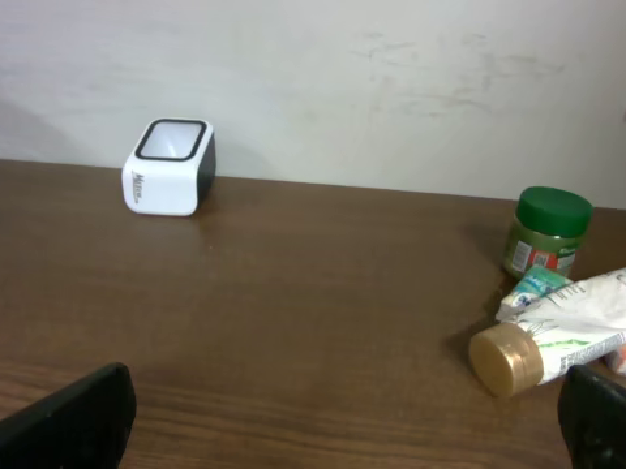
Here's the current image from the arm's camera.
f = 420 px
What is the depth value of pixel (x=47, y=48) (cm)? 59.5 cm, roughly.
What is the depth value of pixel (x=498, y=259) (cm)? 45.9 cm, roughly.
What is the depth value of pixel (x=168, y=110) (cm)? 61.3 cm, roughly.
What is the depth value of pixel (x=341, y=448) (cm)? 26.5 cm, roughly.
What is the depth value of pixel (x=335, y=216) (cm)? 54.0 cm, roughly.
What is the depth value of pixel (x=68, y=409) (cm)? 7.7 cm, roughly.
